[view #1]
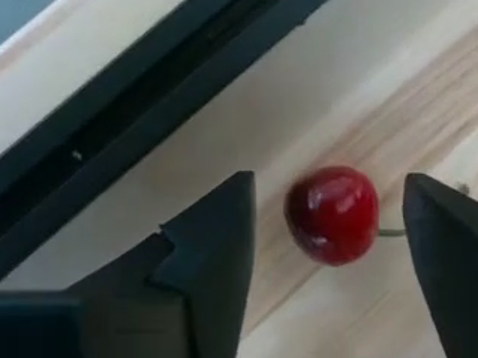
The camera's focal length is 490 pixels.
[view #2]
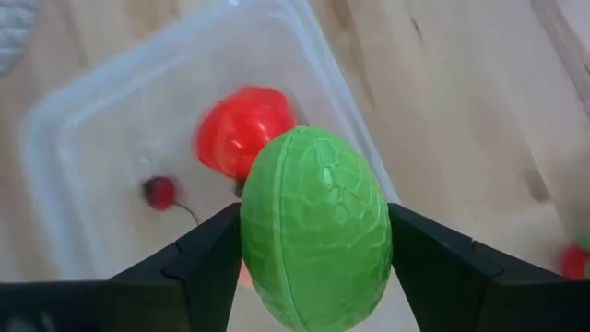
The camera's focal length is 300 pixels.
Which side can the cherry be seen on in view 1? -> right
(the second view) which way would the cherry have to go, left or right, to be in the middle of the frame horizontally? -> right
